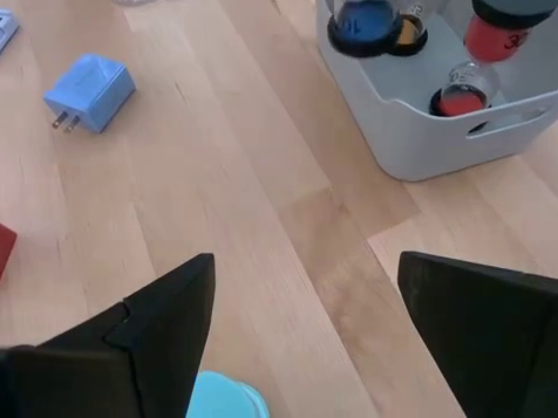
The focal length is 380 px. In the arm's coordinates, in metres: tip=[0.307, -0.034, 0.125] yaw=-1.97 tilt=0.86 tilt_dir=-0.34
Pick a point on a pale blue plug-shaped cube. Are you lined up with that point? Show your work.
Pale blue plug-shaped cube: at (88, 95)
Going straight down, the gripper lands at: (309, 348)
Error right in the picture ≈ -0.168 m
Error up in the picture ≈ 0.183 m
Picture right, in the arm's axes = (cos(yaw), sin(yaw)) = (cos(-1.97), sin(-1.97)) = (-0.389, -0.921)
Picture up, in the arm's axes = (-sin(yaw), cos(yaw)) = (0.921, -0.389)
Move = error right * picture right + error up * picture up = -0.168 * (-0.389, -0.921) + 0.183 * (0.921, -0.389) = (0.234, 0.084) m
New position = tip + move = (0.307, -0.034) + (0.234, 0.084) = (0.541, 0.050) m
Length of the move = sqrt(0.234^2 + 0.084^2) = 0.249 m
Lined up (within 0.02 m)? 0.249 >= 0.02, so no
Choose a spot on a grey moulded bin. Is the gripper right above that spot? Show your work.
Grey moulded bin: at (424, 146)
Going straight down, the gripper lands at: (309, 348)
Error right in the picture ≈ 0.074 m
Error up in the picture ≈ 0.112 m
Picture right, in the arm's axes = (cos(yaw), sin(yaw)) = (cos(-1.97), sin(-1.97)) = (-0.389, -0.921)
Picture up, in the arm's axes = (-sin(yaw), cos(yaw)) = (0.921, -0.389)
Move = error right * picture right + error up * picture up = 0.074 * (-0.389, -0.921) + 0.112 * (0.921, -0.389) = (0.074, -0.112) m
New position = tip + move = (0.307, -0.034) + (0.074, -0.112) = (0.381, -0.146) m
Length of the move = sqrt(0.074^2 + (-0.112)^2) = 0.134 m
Lined up (within 0.02 m)? 0.134 >= 0.02, so no
